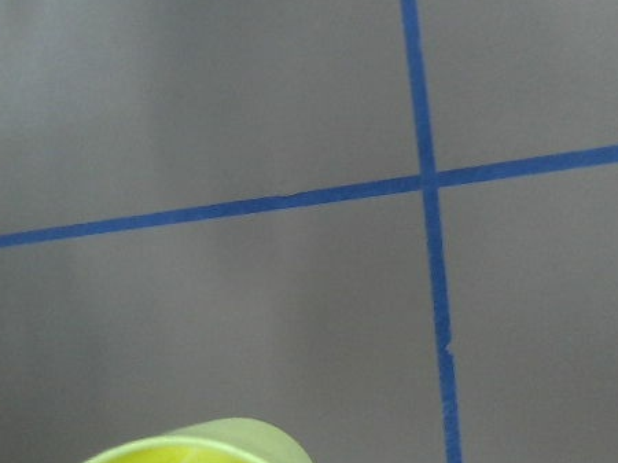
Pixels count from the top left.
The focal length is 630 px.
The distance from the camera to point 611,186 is 36.7 centimeters.
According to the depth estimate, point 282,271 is 43.4 centimeters from the camera.
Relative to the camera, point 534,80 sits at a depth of 38.2 centimeters.
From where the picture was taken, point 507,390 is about 38.4 centimeters away.
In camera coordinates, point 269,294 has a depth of 43.7 centimeters.
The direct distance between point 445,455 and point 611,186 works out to 18.9 centimeters.
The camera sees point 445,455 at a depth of 39.5 centimeters.
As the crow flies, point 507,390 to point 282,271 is 16.1 centimeters.
